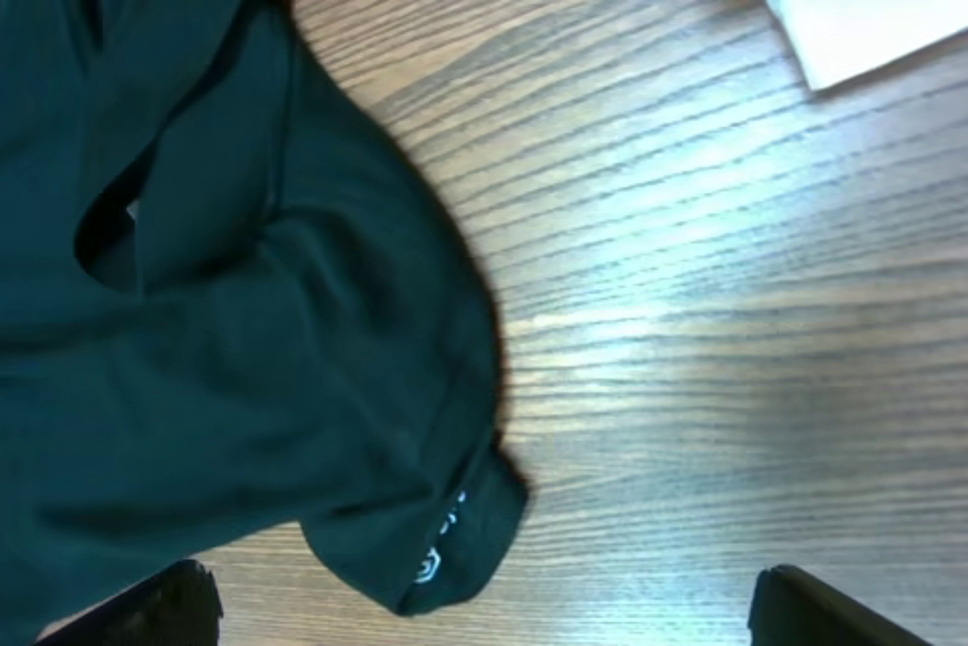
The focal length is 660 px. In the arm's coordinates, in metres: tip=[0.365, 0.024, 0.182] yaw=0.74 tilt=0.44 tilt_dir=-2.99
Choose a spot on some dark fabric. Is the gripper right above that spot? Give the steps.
Dark fabric: at (155, 379)
Where the gripper would land: (656, 365)
Error right in the picture ≈ -0.283 m
Error up in the picture ≈ -0.030 m
Picture right, in the arm's axes = (cos(yaw), sin(yaw)) = (cos(0.74), sin(0.74)) = (0.738, 0.674)
Picture up, in the arm's axes = (-sin(yaw), cos(yaw)) = (-0.674, 0.738)
Move = error right × picture right + error up × picture up = -0.283 × (0.738, 0.674) + (-0.030) × (-0.674, 0.738) = (-0.189, -0.213) m
Goal = tip + move = (0.365, 0.024) + (-0.189, -0.213) = (0.176, -0.189) m
Length of the move = √((-0.189)² + (-0.213)²) = 0.285 m
Lined up (within 0.02 m)? 0.285 ≥ 0.02, so no
